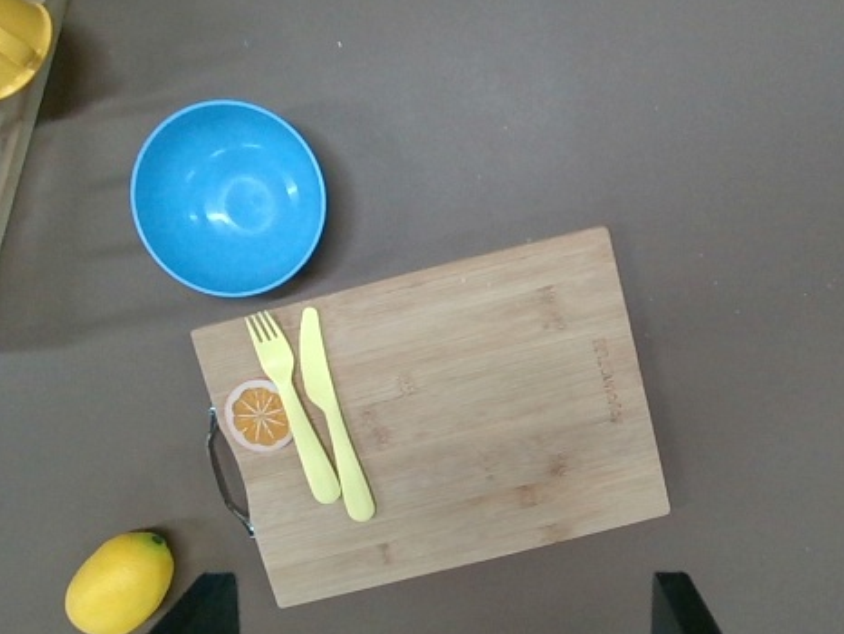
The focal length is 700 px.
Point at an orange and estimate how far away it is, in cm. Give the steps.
Position in the image: (254, 410)
Endpoints: (241, 385), (268, 450)
Apparent span = sqrt((268 - 241)^2 + (450 - 385)^2) = 70 px
True span: about 5.5 cm
Distance from the camera = focal length * true span / apparent span = 700 * 5.5 / 70 = 55.0 cm
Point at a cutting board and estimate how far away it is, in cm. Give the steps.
Position in the image: (488, 374)
Endpoints: (240, 466), (638, 370)
Apparent span = sqrt((638 - 240)^2 + (466 - 370)^2) = 409 px
True span: about 32.0 cm
Distance from the camera = focal length * true span / apparent span = 700 * 32.0 / 409 = 54.8 cm
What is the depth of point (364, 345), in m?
0.54
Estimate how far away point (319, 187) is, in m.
0.49
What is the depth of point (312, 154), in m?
0.48
